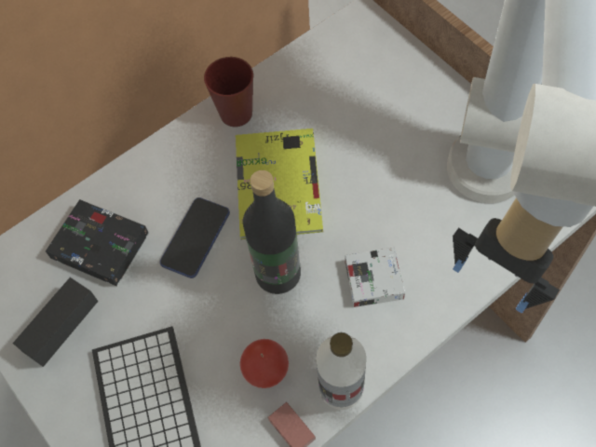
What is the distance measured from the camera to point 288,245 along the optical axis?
1.160 m

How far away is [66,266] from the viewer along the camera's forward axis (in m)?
1.339

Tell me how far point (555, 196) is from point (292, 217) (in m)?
0.467

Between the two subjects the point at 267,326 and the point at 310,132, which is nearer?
the point at 267,326

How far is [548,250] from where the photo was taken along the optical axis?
2.820ft

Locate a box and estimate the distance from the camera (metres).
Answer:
[374,277], 1.272 metres

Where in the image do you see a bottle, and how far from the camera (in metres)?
[341, 371], 1.063 metres

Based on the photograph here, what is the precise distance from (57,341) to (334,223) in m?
0.487

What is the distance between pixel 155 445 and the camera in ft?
3.863

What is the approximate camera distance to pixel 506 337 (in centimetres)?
199.2

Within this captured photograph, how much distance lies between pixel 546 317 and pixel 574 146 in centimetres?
139.5

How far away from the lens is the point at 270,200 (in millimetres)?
1073

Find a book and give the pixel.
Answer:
[287,172]

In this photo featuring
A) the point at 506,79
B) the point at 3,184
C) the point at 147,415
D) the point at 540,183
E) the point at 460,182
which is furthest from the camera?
the point at 3,184

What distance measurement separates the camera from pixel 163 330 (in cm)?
126.3

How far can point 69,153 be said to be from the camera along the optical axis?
1.680m

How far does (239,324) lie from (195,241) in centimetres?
16.6

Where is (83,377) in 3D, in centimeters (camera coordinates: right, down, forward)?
(-33.5, 24.1, 124.8)

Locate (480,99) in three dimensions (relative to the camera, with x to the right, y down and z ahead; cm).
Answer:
(27.7, -18.9, 119.9)

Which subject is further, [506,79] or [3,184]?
[3,184]
